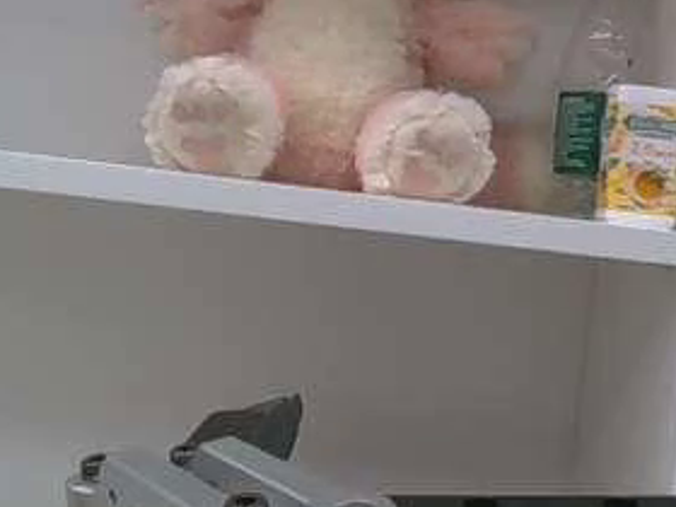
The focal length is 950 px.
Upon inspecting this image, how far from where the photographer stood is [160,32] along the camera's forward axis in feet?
1.976

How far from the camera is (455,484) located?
727 millimetres

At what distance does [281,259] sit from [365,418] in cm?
13.6

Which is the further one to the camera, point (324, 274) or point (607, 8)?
point (324, 274)

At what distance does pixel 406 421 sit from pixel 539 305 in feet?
0.439

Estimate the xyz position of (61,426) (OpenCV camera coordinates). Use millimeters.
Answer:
(-199, 125, 736)

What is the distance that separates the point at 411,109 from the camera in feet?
1.662

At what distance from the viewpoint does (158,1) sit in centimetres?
59.5

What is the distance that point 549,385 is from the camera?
0.719 metres

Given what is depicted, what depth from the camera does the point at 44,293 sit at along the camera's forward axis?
73.2 centimetres

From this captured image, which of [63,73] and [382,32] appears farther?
[63,73]

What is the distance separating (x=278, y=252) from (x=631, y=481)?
0.307 metres

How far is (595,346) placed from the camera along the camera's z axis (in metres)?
0.685

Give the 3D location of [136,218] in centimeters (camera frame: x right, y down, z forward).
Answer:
(-14.6, -2.7, 72.7)

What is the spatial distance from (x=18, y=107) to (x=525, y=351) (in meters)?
0.418

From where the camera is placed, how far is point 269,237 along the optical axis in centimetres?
72.3

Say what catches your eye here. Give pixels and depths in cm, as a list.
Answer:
- pink plush [336, 10]: 58.4 cm

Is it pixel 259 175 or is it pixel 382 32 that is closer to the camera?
pixel 259 175
